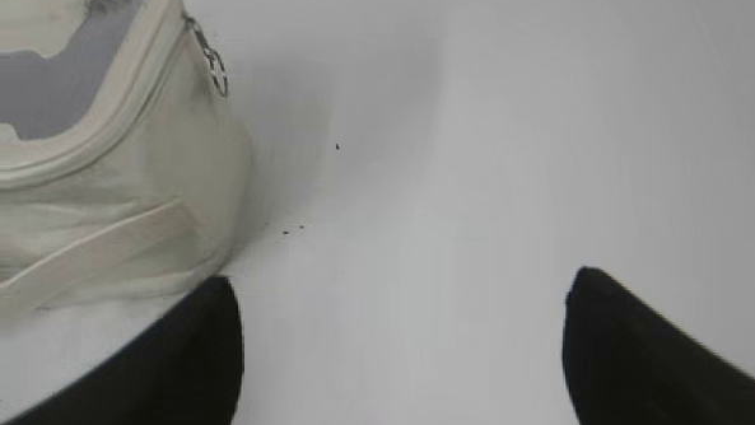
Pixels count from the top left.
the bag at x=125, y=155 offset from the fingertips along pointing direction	17 cm
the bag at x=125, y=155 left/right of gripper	Left
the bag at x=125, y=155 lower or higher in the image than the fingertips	Higher
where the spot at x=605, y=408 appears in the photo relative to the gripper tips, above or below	Below
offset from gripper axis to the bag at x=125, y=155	Left 12 cm, then down 3 cm
